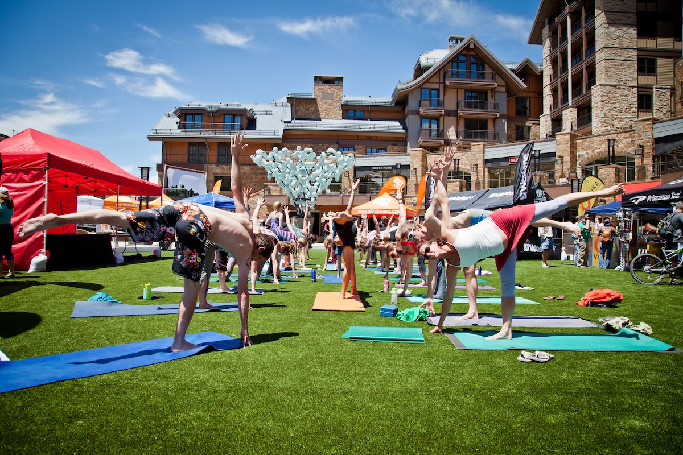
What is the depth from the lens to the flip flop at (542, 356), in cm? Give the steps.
Edges: (533, 352), (554, 356)
True size across the view ≈ 23.0 cm
Apparent size = √((554 - 533)² + (356 - 352)²) = 21 px
Focal length ≈ 420 px
Depth = focal length × true size / apparent size = 420 × 23.0 / 21 = 460.0 cm
